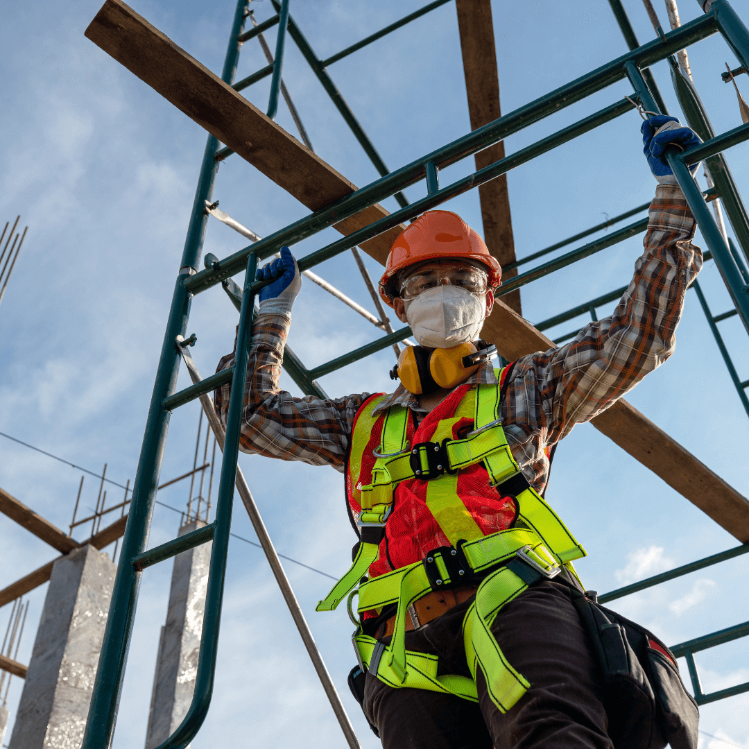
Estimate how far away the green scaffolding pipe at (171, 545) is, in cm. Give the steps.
Edges: (133, 565), (214, 530)
Physical span: about 28.8 cm
Span in pixels = sqrt((214 - 133)^2 + (565 - 530)^2) = 88 px
Focal length: about 820 px
Depth = focal length * physical span / span in pixels = 820 * 28.8 / 88 = 268.4 cm
